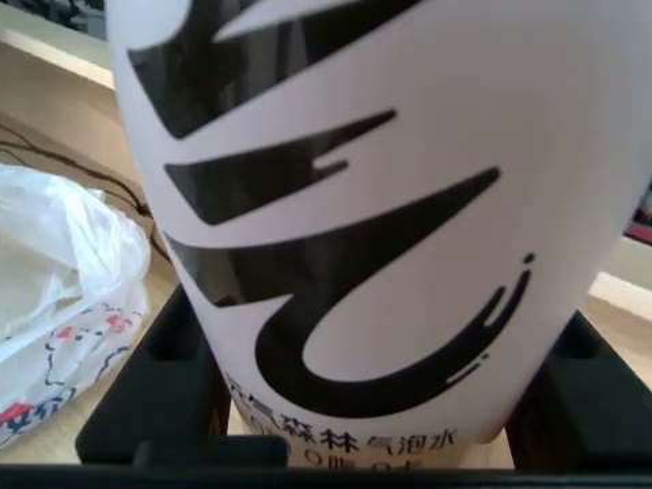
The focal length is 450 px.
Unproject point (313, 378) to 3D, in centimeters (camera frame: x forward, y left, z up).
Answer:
(6.4, 0.2, -1.9)

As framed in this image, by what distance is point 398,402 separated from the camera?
65 mm

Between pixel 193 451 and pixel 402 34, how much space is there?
58 mm

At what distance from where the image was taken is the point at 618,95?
0.146 feet

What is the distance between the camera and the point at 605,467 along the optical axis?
0.213 ft

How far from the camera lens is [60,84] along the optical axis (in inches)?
22.64

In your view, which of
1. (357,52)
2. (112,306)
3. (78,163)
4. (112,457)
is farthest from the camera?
(78,163)

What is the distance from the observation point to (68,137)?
0.607 metres

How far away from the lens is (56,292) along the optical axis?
361 millimetres

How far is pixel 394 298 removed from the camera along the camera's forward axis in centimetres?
5.5

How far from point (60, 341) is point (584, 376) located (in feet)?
1.129

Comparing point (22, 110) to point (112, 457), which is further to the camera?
point (22, 110)

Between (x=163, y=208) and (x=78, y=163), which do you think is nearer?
(x=163, y=208)

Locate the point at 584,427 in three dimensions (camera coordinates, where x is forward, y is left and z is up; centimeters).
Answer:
(6.7, -3.9, -2.8)

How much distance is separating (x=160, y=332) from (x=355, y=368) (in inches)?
1.72

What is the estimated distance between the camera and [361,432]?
7.0 cm

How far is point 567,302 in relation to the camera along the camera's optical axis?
6.2cm

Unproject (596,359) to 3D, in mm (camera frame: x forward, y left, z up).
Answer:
(80, -49, -21)

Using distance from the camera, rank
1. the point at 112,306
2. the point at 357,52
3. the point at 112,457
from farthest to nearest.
the point at 112,306, the point at 112,457, the point at 357,52

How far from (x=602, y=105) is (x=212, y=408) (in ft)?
0.239

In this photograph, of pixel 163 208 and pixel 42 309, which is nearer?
pixel 163 208
